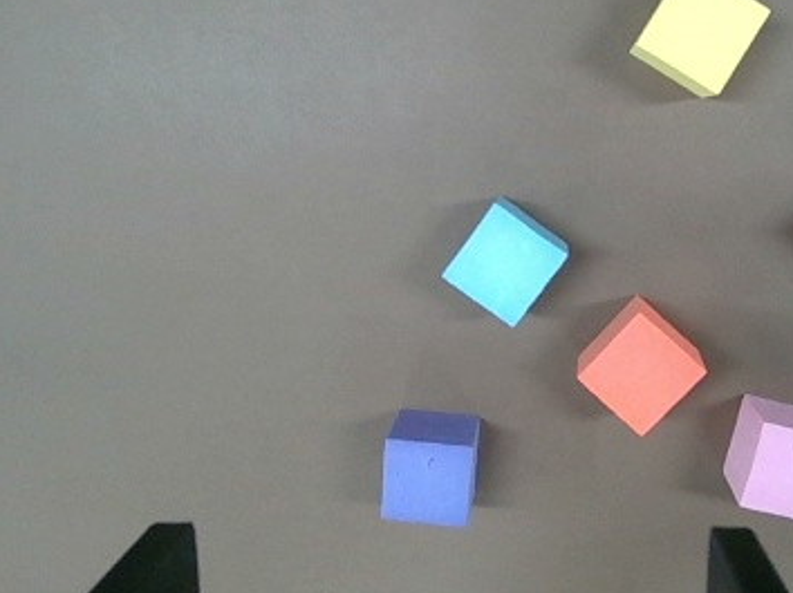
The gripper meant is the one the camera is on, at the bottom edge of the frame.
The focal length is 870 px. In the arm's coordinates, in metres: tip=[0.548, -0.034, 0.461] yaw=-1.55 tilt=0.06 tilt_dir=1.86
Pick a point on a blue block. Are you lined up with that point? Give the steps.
Blue block: pixel (511, 256)
Going straight down, the gripper lands at: (528, 279)
Error right in the picture: about -0.010 m
Error up in the picture: about 0.015 m
Picture right, in the arm's axes = (cos(yaw), sin(yaw)) = (cos(-1.55), sin(-1.55)) = (0.021, -1.000)
Picture up, in the arm's axes = (-sin(yaw), cos(yaw)) = (1.000, 0.021)
Move = error right * picture right + error up * picture up = -0.010 * (0.021, -1.000) + 0.015 * (1.000, 0.021) = (0.015, 0.010) m
Goal = tip + move = (0.548, -0.034) + (0.015, 0.010) = (0.563, -0.024) m
Length of the move = sqrt(0.015^2 + 0.010^2) = 0.018 m
Lined up (within 0.02 m)? 0.018 < 0.02, so yes
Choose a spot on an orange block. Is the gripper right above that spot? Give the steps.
Orange block: pixel (641, 368)
Going straight down, the gripper lands at: (528, 279)
Error right in the picture: about 0.074 m
Error up in the picture: about -0.060 m
Picture right, in the arm's axes = (cos(yaw), sin(yaw)) = (cos(-1.55), sin(-1.55)) = (0.021, -1.000)
Picture up, in the arm's axes = (-sin(yaw), cos(yaw)) = (1.000, 0.021)
Move = error right * picture right + error up * picture up = 0.074 * (0.021, -1.000) + (-0.060) * (1.000, 0.021) = (-0.058, -0.075) m
Goal = tip + move = (0.548, -0.034) + (-0.058, -0.075) = (0.490, -0.109) m
Length of the move = sqrt((-0.058)^2 + (-0.075)^2) = 0.095 m
Lined up (within 0.02 m)? 0.095 >= 0.02, so no
